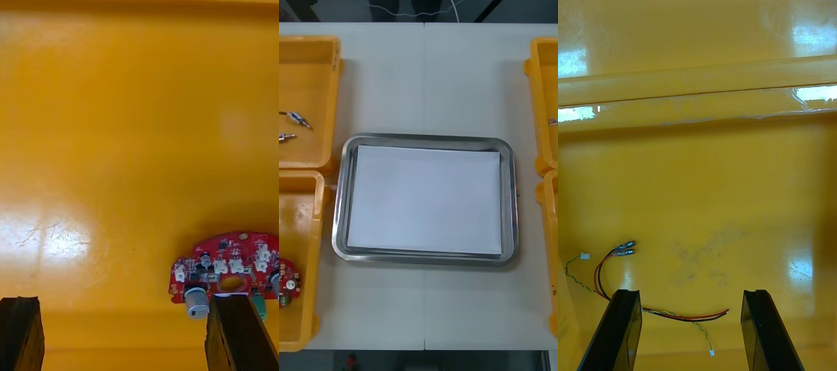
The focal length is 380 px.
Question: From the camera's point of view, which is nearer: the circuit board at (235, 275) or the spot at pixel (15, 48)?
Answer: spot at pixel (15, 48)

Question: the camera and the spot at pixel (58, 97) less than 9 cm apart?
Answer: no

Question: Distance of the spot at pixel (38, 200) from the lens? I need it in centimetres. Number only.
Answer: 24.8

Question: The spot at pixel (93, 306) is how far from the camera? I need it in centimetres. Number only.
Answer: 29.7

Question: How far into the scene is the spot at pixel (174, 256), counting from the camera? I need it in centimetres. Number only.
Answer: 27.8

Question: What is the direct line distance between the circuit board at (235, 275) and the spot at pixel (93, 306)? I need it in centimetres. Number only.
Answer: 10.8

Question: How much distance separates the camera from the spot at pixel (201, 91)? I need it in centimetres. Number only.
Answer: 21.9

Question: How much distance lies between the spot at pixel (71, 215) and the spot at pixel (174, 256), point to point? I need it in centimetres. Number only.
Answer: 8.0

